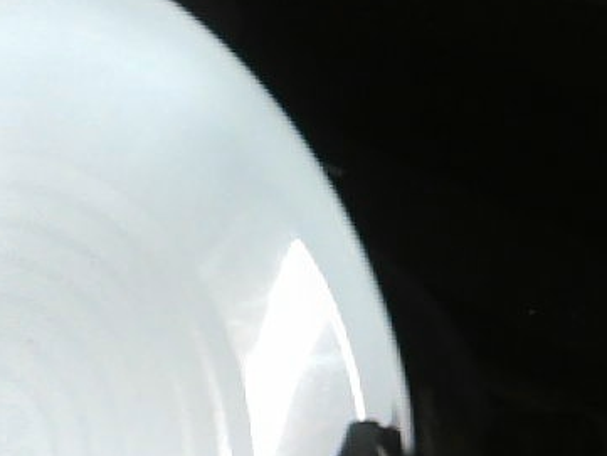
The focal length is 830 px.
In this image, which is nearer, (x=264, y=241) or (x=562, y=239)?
(x=264, y=241)

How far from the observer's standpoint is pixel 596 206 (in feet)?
0.66

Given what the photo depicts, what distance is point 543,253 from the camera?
7.92 inches

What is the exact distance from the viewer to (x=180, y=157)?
145 millimetres

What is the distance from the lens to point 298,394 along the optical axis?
0.444 ft

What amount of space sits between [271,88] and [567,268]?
9.3cm

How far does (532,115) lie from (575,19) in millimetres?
29

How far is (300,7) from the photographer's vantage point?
23.4cm

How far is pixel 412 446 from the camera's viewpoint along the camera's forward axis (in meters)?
0.10

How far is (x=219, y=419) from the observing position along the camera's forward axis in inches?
5.60

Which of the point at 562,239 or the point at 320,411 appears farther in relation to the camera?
the point at 562,239

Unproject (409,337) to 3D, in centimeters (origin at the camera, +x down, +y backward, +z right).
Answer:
(2.7, -20.5, 2.6)

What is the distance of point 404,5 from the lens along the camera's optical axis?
0.23 m

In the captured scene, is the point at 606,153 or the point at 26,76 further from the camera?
the point at 606,153

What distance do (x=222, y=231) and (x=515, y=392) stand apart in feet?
0.30

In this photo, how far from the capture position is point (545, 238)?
202 millimetres

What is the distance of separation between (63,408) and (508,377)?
0.10 metres

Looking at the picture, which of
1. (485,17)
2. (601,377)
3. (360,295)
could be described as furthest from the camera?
(485,17)

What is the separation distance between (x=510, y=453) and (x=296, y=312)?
0.280ft

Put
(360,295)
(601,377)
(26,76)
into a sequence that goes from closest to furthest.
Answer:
1. (360,295)
2. (26,76)
3. (601,377)

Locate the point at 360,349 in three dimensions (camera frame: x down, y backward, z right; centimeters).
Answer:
(1.9, -12.9, 0.9)

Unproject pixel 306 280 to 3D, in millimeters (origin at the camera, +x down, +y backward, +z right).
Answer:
(9, -135, 1)
